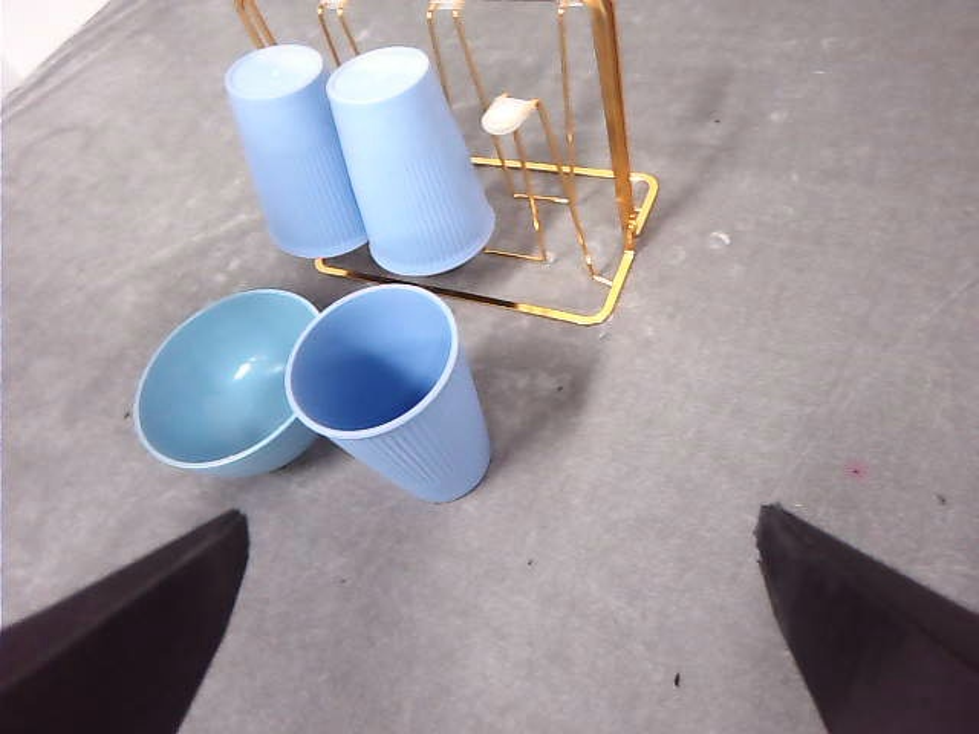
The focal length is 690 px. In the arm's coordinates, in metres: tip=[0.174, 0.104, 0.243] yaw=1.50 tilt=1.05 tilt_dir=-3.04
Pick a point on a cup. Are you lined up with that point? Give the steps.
Cup: at (390, 390)
Where the gripper would land if lowered vertically: below the picture
Gap right in the picture ≈ -0.112 m
Gap up in the picture ≈ 0.164 m
Picture right, in the arm's axes = (cos(yaw), sin(yaw)) = (cos(1.50), sin(1.50)) = (0.071, 0.997)
Picture up, in the arm's axes = (-sin(yaw), cos(yaw)) = (-0.997, 0.071)
Move = gap right · picture right + gap up · picture up = -0.112 · (0.071, 0.997) + 0.164 · (-0.997, 0.071) = (-0.171, -0.100) m
New position = tip + move = (0.174, 0.104) + (-0.171, -0.100) = (0.003, 0.004) m
Length of the move = √((-0.171)² + (-0.100)²) = 0.198 m
Lined up (within 0.02 m)? 0.198 ≥ 0.02, so no
